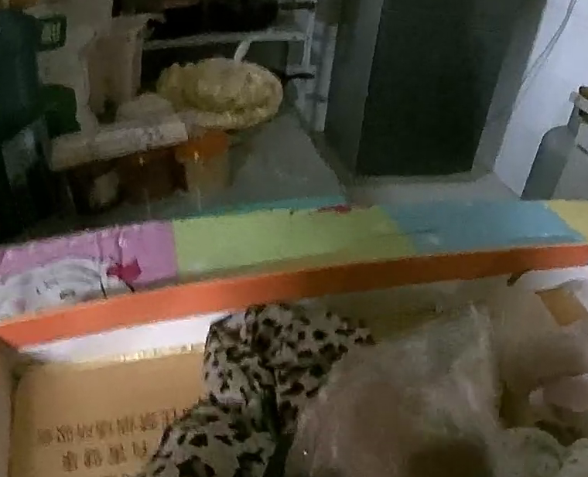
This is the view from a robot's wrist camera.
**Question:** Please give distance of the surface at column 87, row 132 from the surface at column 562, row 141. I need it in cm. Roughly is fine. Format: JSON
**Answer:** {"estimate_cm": 120}

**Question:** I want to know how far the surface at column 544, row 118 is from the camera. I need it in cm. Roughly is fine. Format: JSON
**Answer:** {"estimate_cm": 176}

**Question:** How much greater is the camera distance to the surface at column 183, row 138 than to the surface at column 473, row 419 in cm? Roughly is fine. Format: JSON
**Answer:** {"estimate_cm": 71}

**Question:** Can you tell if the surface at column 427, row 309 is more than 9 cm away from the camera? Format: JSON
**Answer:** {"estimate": true}

